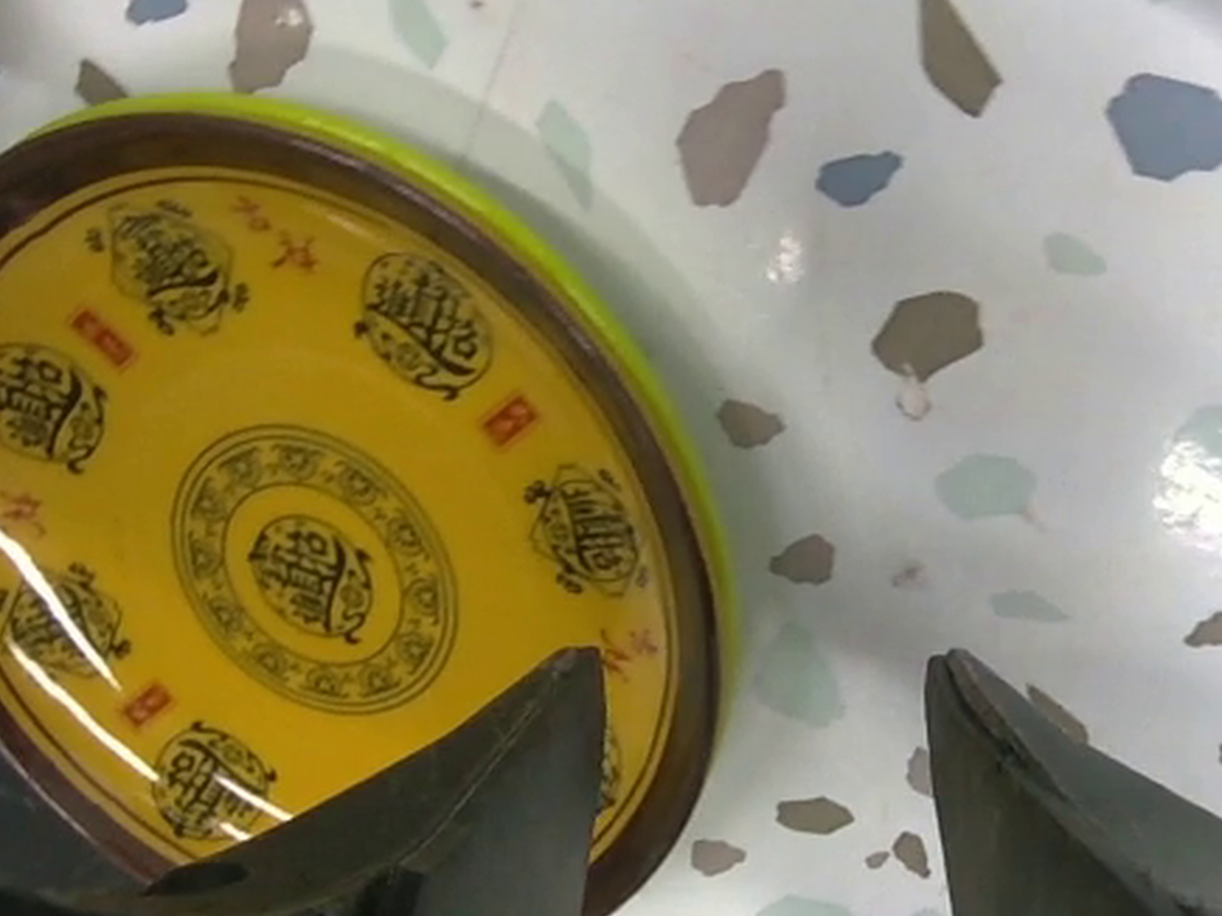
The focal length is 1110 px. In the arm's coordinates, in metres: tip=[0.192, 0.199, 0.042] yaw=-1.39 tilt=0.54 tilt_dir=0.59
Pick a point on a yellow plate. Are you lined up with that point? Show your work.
Yellow plate: pixel (273, 540)
Spot straight below the gripper: (810, 575)
Gap right in the picture ≈ -0.092 m
Gap up in the picture ≈ 0.002 m
Picture right, in the arm's axes = (cos(yaw), sin(yaw)) = (cos(-1.39), sin(-1.39)) = (0.180, -0.984)
Picture up, in the arm's axes = (-sin(yaw), cos(yaw)) = (0.984, 0.180)
Move = gap right × picture right + gap up × picture up = -0.092 × (0.180, -0.984) + 0.002 × (0.984, 0.180) = (-0.015, 0.091) m
Target = tip + move = (0.192, 0.199) + (-0.015, 0.091) = (0.177, 0.290) m
Length of the move = √((-0.015)² + 0.091²) = 0.092 m
Lined up (within 0.02 m)? 0.092 ≥ 0.02, so no
